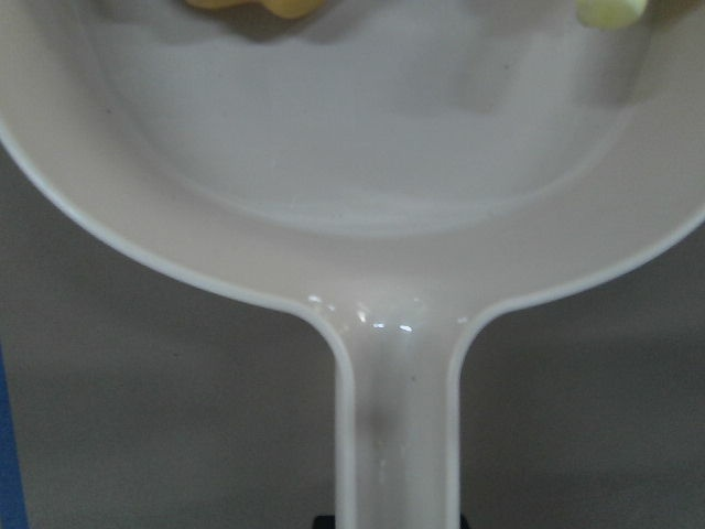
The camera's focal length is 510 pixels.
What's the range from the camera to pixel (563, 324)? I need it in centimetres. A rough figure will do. The depth is 21 cm.
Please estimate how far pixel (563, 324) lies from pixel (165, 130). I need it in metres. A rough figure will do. Roughly 0.17 m in a straight line.
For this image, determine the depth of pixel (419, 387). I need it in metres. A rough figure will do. 0.14 m.
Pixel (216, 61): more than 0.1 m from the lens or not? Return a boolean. true
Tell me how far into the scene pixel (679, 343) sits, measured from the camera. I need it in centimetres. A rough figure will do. Around 22 cm.
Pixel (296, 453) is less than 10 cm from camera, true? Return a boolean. false
